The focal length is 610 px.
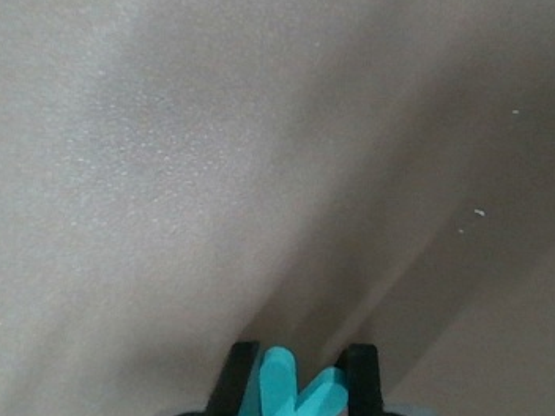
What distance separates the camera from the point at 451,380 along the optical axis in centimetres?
16.4

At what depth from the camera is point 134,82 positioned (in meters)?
0.150

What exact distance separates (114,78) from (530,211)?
4.33 inches

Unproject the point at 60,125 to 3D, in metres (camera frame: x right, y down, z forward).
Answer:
(-0.052, -0.020, 0.153)

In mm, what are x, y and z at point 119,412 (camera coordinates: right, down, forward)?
(-40, 52, 168)

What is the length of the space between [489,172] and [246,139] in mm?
62

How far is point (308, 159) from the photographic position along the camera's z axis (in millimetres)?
153

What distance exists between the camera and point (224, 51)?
0.484ft

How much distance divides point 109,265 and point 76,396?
0.118ft

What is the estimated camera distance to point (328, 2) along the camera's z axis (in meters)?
0.144

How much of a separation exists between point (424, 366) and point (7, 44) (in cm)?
13.2

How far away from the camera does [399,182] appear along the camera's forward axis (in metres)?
0.153

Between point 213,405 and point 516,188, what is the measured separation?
0.090 metres

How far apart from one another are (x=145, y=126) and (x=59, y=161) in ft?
0.075

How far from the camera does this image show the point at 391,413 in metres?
0.124

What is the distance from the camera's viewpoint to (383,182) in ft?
0.504

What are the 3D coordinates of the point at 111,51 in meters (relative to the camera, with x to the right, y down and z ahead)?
(-0.040, -0.038, 0.149)

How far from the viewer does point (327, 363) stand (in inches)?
6.45
